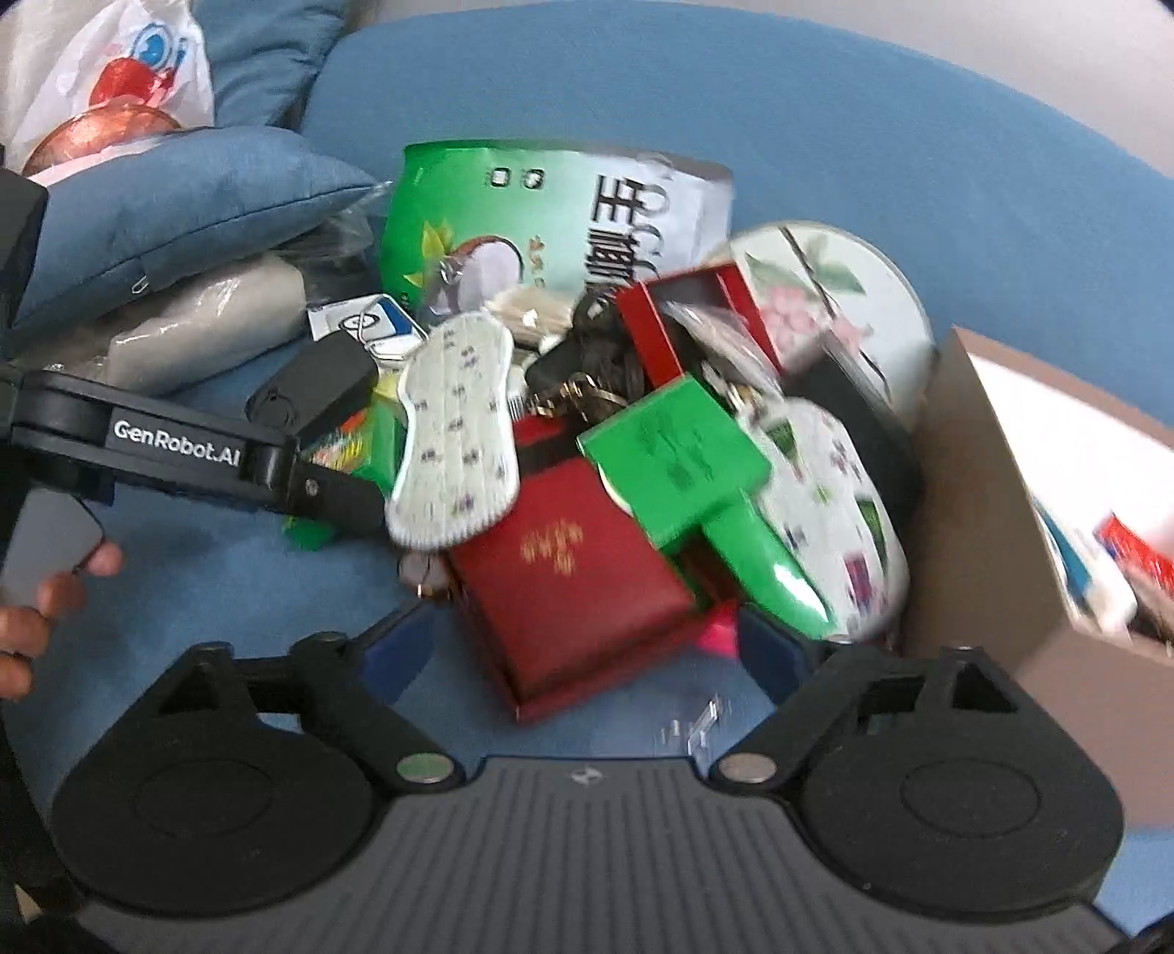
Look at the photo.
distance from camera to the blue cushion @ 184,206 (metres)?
0.235 m
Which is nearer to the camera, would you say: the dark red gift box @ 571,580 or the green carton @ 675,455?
the dark red gift box
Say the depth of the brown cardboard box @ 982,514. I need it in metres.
0.189 m
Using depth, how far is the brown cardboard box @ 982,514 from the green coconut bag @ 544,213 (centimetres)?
36.4 cm
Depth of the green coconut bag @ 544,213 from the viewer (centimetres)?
39.4 cm
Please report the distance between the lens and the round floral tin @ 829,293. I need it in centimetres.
35.2 cm
